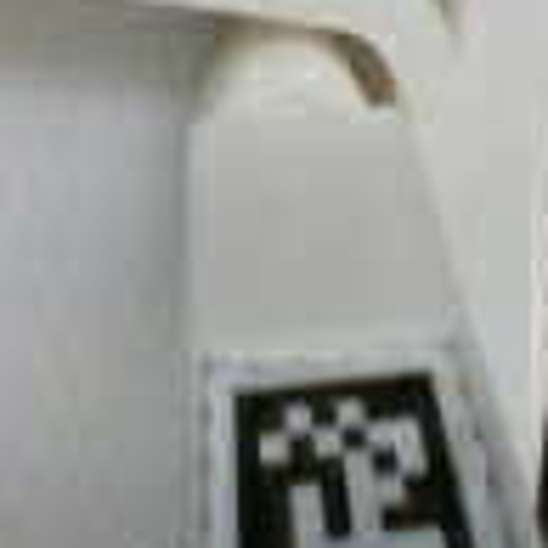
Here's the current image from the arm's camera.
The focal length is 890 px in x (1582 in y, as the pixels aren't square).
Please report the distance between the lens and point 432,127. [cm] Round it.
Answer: 14 cm
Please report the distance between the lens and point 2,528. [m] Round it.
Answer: 0.18 m
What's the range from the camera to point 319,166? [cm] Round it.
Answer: 12 cm
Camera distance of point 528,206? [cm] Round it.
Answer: 15 cm
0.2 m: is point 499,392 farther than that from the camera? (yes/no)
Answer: no
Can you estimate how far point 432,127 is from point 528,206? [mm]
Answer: 19 mm
